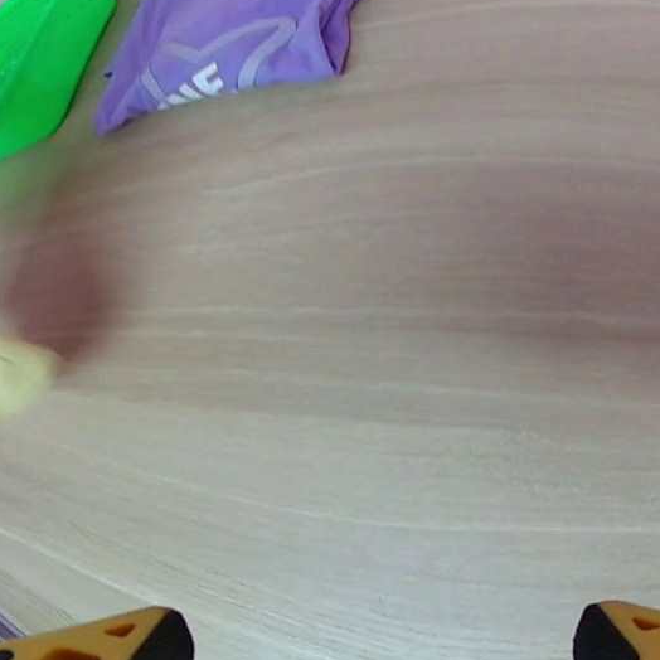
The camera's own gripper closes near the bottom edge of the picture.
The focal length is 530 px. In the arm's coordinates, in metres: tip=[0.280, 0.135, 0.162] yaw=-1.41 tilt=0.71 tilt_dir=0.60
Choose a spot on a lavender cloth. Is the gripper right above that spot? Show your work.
Lavender cloth: pixel (199, 38)
Where the gripper would land: (498, 534)
Offset right in the picture ~ -0.175 m
Offset up in the picture ~ 0.320 m
Picture right, in the arm's axes = (cos(yaw), sin(yaw)) = (cos(-1.41), sin(-1.41)) = (0.160, -0.987)
Picture up, in the arm's axes = (-sin(yaw), cos(yaw)) = (0.987, 0.160)
Move = offset right * picture right + offset up * picture up = -0.175 * (0.160, -0.987) + 0.320 * (0.987, 0.160) = (0.288, 0.224) m
New position = tip + move = (0.280, 0.135) + (0.288, 0.224) = (0.568, 0.359) m
Length of the move = sqrt(0.288**2 + 0.224**2) = 0.365 m
Lined up (within 0.02 m)? 0.365 >= 0.02, so no
